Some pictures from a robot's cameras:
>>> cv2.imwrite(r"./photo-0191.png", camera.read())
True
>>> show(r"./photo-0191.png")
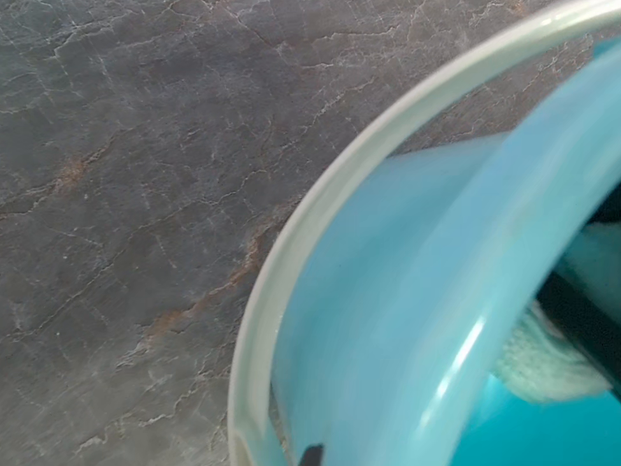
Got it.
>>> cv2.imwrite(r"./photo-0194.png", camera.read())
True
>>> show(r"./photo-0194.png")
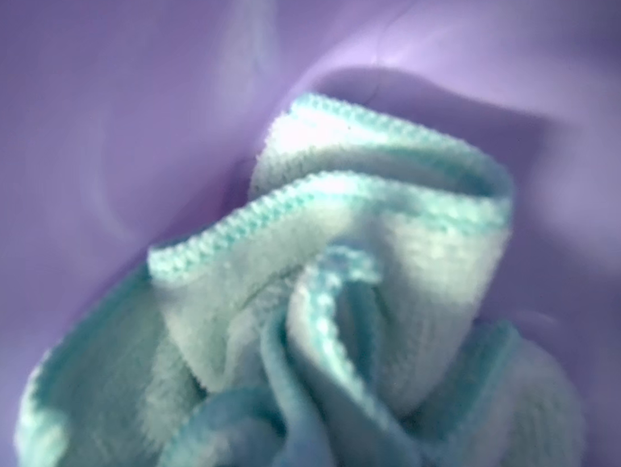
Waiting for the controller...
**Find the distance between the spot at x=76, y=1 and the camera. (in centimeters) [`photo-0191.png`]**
about 28.9 cm

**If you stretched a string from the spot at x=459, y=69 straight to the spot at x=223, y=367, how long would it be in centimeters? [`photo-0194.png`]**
about 7.9 cm

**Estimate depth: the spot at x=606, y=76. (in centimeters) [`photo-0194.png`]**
about 8.4 cm

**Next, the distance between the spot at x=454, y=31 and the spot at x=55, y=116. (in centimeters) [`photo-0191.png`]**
about 30.2 cm

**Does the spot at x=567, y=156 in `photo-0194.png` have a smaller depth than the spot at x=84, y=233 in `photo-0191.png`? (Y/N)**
Y

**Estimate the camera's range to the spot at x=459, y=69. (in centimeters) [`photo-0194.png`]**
about 8.6 cm

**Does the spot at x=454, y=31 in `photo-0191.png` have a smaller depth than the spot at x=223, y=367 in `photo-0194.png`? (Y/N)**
N

